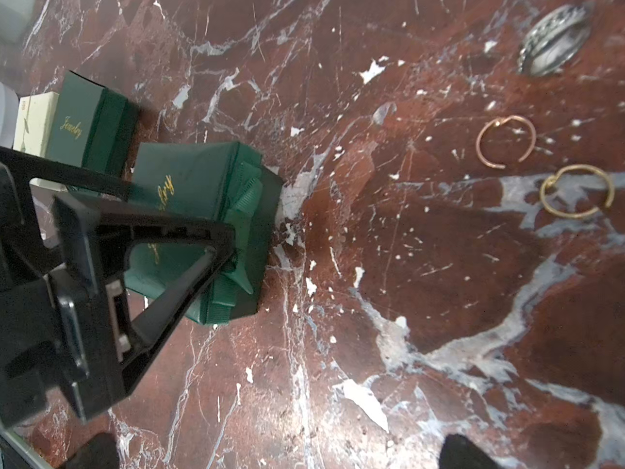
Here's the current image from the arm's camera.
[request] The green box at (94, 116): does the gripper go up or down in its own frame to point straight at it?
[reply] up
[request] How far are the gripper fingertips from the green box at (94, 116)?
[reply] approx. 11.1 in
